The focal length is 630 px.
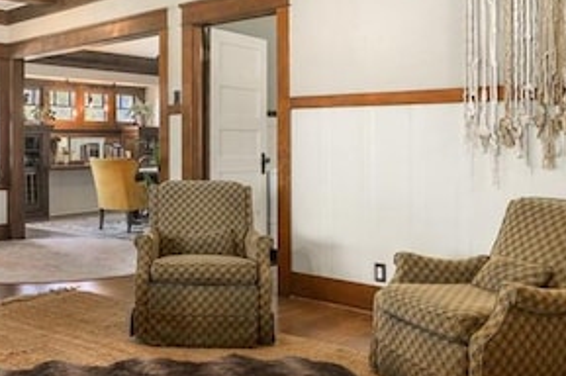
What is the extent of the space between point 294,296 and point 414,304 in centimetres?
193

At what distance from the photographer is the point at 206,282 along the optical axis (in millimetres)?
3457

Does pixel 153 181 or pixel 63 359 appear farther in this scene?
pixel 153 181

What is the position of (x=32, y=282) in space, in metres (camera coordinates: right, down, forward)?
(-1.99, 0.76, 4.83)

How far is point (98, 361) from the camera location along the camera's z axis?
10.2ft

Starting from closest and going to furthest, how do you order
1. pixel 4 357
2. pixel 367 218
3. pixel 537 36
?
pixel 4 357, pixel 537 36, pixel 367 218

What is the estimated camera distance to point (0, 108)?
6.89 m

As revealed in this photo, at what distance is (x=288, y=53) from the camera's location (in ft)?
15.4

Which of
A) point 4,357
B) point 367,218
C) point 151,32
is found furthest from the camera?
point 151,32

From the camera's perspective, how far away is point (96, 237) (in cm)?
732

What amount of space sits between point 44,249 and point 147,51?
13.4 ft

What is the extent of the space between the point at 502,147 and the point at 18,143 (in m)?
5.33

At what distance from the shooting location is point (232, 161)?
5.54 meters

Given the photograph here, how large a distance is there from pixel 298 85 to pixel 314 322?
1.66 meters

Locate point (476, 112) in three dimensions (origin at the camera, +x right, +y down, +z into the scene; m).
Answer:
(1.08, -0.45, 3.91)

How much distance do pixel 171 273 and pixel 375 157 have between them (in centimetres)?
163

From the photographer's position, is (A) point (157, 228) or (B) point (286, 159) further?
(B) point (286, 159)

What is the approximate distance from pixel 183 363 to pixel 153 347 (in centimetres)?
35

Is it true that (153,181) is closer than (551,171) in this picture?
No

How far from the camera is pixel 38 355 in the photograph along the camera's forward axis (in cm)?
314

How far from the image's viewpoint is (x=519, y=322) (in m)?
2.63

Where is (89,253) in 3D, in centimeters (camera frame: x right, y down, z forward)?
(-197, 67, 624)

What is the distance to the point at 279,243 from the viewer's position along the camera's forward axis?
15.8ft
